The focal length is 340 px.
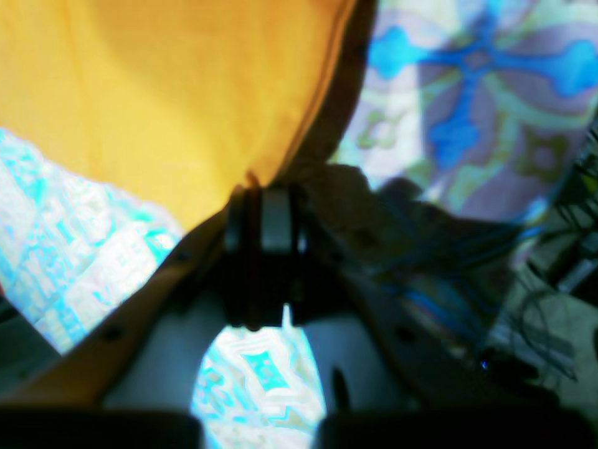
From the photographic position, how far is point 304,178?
13.1cm

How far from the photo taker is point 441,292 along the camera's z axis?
0.128 m

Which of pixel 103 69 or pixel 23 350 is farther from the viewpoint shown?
pixel 23 350

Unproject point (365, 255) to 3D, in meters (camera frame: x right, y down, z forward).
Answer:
(0.026, 0.012, 0.139)

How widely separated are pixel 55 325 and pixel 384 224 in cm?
57.1

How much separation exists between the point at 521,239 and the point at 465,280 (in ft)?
0.073

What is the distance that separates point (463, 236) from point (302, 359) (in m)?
0.118

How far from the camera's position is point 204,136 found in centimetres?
15.1

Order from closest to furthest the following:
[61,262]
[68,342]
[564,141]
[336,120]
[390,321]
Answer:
[390,321] < [564,141] < [336,120] < [61,262] < [68,342]

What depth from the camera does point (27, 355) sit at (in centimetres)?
207.7

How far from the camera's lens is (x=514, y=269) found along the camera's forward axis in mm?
113

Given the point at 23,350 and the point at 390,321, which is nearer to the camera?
the point at 390,321

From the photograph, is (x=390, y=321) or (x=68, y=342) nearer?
(x=390, y=321)

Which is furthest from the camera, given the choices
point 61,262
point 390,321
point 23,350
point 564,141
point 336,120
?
point 23,350

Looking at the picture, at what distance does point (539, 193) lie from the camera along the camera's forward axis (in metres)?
0.102

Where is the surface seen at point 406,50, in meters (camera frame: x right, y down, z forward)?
(0.031, -0.052, 0.103)

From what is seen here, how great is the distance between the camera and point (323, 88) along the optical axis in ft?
0.374

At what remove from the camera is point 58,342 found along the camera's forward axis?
1.721 ft

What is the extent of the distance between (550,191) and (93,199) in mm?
287

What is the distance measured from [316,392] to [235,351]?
0.065m

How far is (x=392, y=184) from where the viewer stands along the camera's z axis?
0.399 ft

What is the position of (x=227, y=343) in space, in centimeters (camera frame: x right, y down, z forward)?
(-5.0, 8.3, 23.2)

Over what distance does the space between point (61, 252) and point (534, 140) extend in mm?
417
